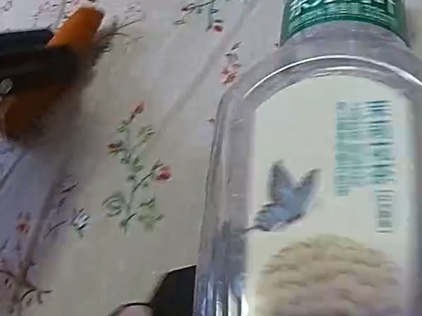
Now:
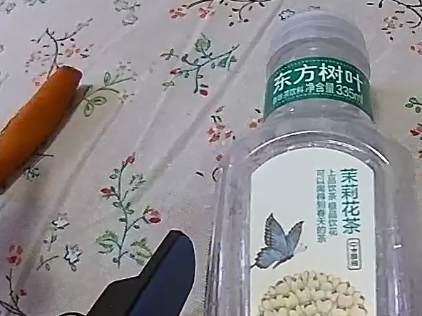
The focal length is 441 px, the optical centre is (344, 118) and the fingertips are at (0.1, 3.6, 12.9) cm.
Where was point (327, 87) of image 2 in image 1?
[352, 8]
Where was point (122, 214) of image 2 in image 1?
[130, 171]
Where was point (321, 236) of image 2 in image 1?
[342, 188]
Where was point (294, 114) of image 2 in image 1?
[311, 40]
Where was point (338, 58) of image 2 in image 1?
out of view
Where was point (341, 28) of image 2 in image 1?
out of view
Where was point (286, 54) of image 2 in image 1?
out of view
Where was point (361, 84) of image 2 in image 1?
[394, 5]
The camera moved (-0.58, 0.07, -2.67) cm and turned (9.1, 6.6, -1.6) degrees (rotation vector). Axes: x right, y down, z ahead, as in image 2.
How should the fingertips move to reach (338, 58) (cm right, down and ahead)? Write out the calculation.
In image 1: out of view, so can't triangulate
Estimated depth ≈ 15.1 cm
Right of the camera = (x - centre x) · depth / focal length = (338 - 344) · 15.1 / 441 = -0.2 cm
Down from the camera = (y - centre y) · depth / focal length = (58 - 118) · 15.1 / 441 = -2.1 cm
From the fingertips = (right, down, depth) - fingertips = (-0.2, -2.1, 15.1) - (0.1, 3.6, 12.9) = (-0.3, -5.7, 2.2) cm
Is that point where the fingertips would close? no
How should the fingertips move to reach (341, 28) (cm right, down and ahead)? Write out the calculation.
In image 1: out of view, so can't triangulate
Estimated depth ≈ 16.3 cm
Right of the camera = (x - centre x) · depth / focal length = (341 - 344) · 16.3 / 441 = -0.1 cm
Down from the camera = (y - centre y) · depth / focal length = (28 - 118) · 16.3 / 441 = -3.3 cm
From the fingertips = (right, down, depth) - fingertips = (-0.1, -3.3, 16.3) - (0.1, 3.6, 12.9) = (-0.2, -6.9, 3.4) cm
Is that point where the fingertips would close? no
